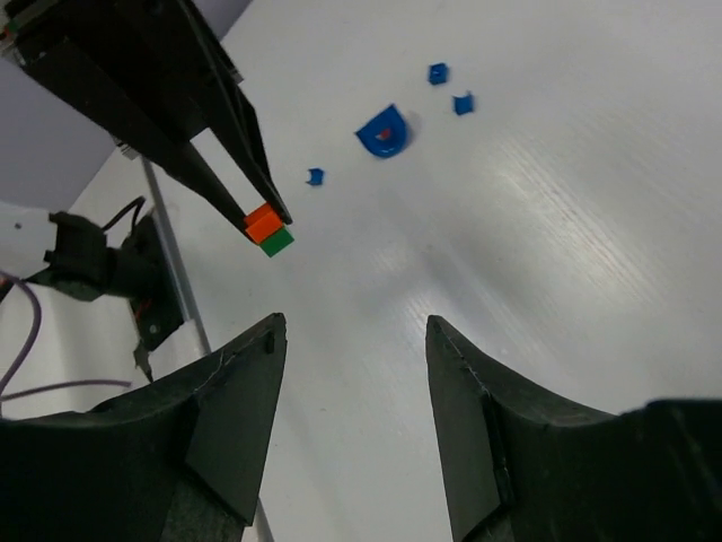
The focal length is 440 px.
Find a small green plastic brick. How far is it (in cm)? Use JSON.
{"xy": [282, 237], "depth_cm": 22.4}
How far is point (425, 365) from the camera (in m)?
0.37
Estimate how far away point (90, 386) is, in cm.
65.5
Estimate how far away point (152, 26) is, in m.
0.17
